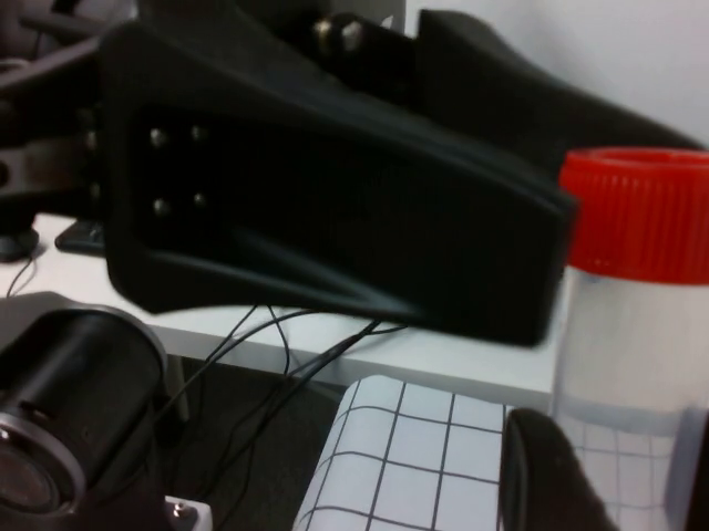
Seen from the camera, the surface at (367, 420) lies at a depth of nineteen inches.
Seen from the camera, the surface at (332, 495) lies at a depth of seventeen inches.
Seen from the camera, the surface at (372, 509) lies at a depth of seventeen inches.
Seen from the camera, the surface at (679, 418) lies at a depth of four inches.
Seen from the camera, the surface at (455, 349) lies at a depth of twenty-two inches.
